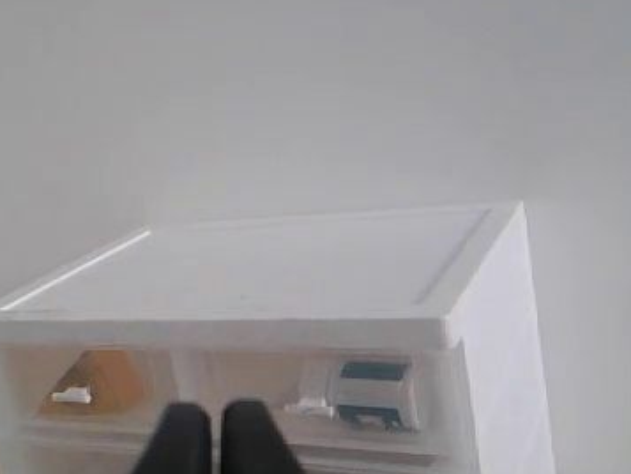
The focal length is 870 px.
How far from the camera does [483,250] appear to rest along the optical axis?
569 mm

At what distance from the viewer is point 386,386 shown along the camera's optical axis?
19.79 inches

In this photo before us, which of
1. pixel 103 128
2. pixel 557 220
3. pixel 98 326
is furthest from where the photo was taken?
pixel 103 128

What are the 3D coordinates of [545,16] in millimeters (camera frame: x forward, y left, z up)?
(637, -160, 155)

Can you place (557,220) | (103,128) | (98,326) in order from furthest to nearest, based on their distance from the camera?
(103,128) > (557,220) > (98,326)

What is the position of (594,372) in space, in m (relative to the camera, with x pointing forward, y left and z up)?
(0.702, -0.213, -0.104)

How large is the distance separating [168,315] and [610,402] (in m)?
0.36

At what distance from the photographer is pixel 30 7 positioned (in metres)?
0.79

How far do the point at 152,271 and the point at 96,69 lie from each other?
0.739 ft

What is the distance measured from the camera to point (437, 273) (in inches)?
21.70

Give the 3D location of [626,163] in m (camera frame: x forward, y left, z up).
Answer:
(0.648, -0.218, 0.052)

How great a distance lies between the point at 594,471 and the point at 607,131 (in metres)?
0.27

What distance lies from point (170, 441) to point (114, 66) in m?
0.72

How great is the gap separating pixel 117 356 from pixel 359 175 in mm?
263

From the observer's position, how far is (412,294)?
0.52 meters

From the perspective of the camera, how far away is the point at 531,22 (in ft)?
2.10

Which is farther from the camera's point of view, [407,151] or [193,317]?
[407,151]

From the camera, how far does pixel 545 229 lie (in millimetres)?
682

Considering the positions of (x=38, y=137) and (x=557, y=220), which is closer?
(x=557, y=220)

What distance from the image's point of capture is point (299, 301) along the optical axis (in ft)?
1.76

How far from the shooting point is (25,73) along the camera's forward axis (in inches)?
32.02

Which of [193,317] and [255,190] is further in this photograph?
[255,190]

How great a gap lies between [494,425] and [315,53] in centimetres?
32.5
